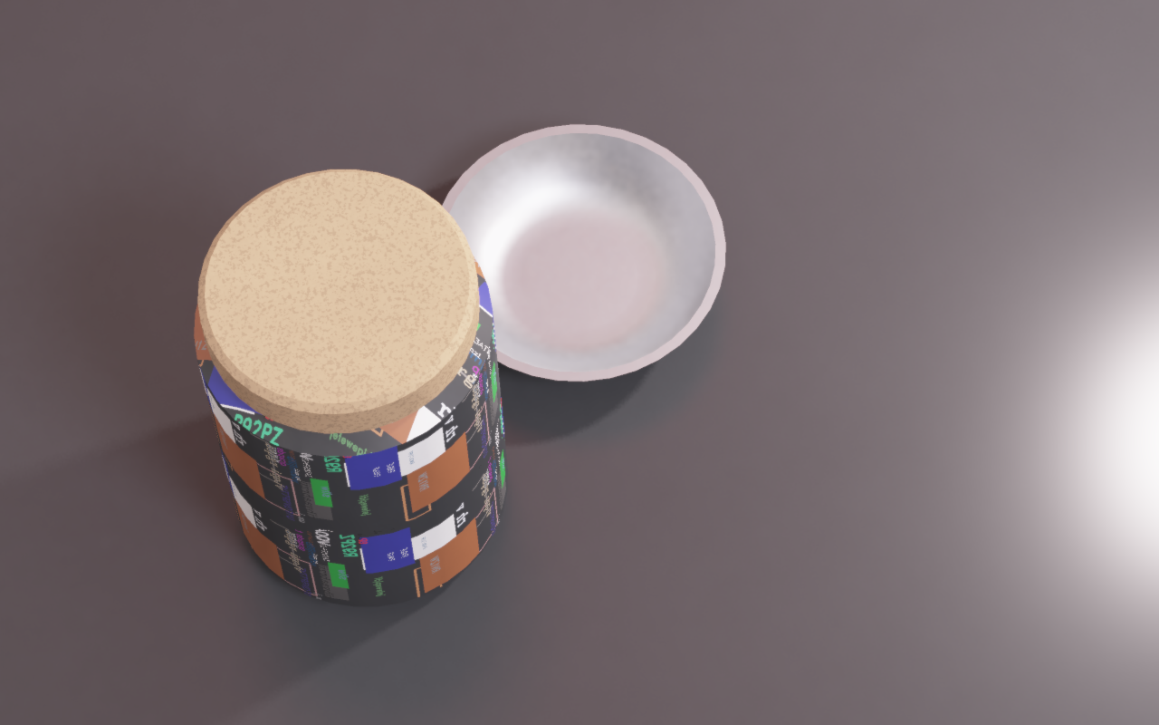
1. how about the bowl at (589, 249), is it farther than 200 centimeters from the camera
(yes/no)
no
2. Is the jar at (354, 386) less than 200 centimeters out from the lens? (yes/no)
yes
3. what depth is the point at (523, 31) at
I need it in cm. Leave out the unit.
109.2
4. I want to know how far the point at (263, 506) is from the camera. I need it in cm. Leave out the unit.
95.8
